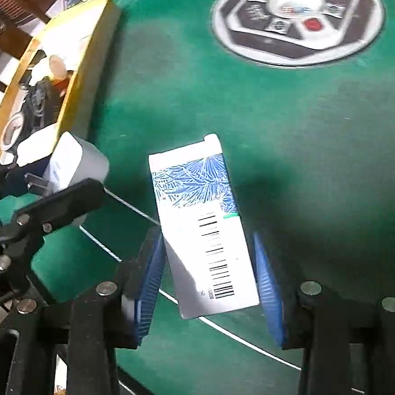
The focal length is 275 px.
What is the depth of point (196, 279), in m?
0.11
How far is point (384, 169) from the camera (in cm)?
16.6
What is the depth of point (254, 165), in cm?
20.4
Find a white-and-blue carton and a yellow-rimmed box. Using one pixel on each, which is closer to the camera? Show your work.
White-and-blue carton: pixel (206, 220), depth ≈ 11.3 cm
Yellow-rimmed box: pixel (85, 55), depth ≈ 27.7 cm
Comparison: 11.3 < 27.7
Answer: white-and-blue carton
